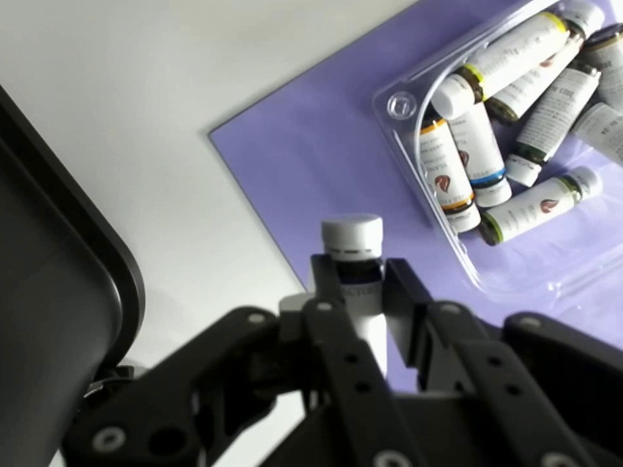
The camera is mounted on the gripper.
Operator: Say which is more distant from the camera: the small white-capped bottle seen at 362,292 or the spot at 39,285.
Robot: The farther one is the spot at 39,285.
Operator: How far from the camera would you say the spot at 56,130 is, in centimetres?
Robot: About 27.7 centimetres.
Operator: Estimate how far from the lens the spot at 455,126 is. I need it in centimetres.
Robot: 29.5 centimetres, roughly.
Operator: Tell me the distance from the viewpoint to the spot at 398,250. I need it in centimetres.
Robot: Close to 33.1 centimetres.
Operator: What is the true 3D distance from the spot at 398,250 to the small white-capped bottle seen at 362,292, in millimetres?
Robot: 173 millimetres or so.
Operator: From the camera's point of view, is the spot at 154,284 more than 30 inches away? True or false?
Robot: False.
